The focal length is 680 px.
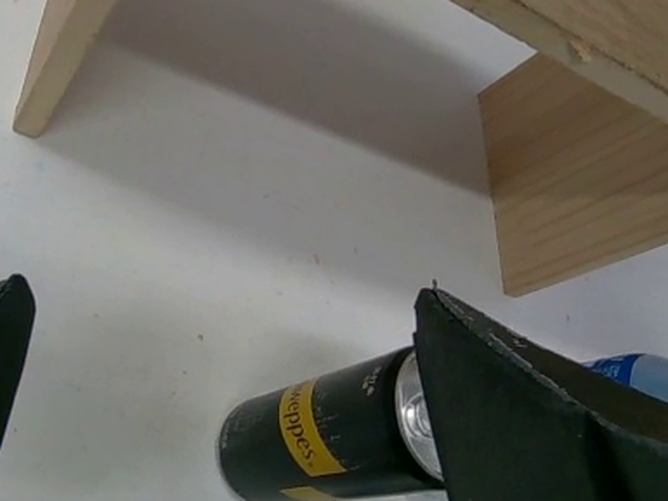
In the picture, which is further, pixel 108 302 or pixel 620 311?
pixel 620 311

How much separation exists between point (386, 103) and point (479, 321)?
1.456 ft

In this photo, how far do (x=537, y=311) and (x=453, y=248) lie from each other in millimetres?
95

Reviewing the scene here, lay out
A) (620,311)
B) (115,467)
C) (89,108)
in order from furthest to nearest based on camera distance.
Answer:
(620,311), (89,108), (115,467)

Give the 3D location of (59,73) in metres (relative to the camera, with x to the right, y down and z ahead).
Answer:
(-0.131, -0.085, 0.308)

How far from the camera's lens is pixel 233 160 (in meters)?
0.43

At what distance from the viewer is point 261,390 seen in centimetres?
39.0

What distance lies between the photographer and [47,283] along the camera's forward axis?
0.33 metres

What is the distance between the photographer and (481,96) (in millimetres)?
635

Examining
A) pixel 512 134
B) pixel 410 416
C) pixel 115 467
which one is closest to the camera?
pixel 410 416

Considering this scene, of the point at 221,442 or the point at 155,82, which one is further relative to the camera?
the point at 155,82

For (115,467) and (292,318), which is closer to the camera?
(115,467)

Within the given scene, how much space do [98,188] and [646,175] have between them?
1.184 ft

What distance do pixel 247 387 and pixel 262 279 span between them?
0.222ft

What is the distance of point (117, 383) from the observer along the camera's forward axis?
1.113ft

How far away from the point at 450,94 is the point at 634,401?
1.786 ft

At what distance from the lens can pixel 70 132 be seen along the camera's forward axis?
369 millimetres

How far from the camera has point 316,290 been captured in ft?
1.45

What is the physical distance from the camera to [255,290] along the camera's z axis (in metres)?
0.41

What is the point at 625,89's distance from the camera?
32.7 cm

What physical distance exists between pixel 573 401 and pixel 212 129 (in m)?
0.37

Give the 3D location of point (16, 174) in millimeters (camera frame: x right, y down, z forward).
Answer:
(-168, -40, 341)

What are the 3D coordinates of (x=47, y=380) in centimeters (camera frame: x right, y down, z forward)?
(-13.9, 6.3, 31.8)
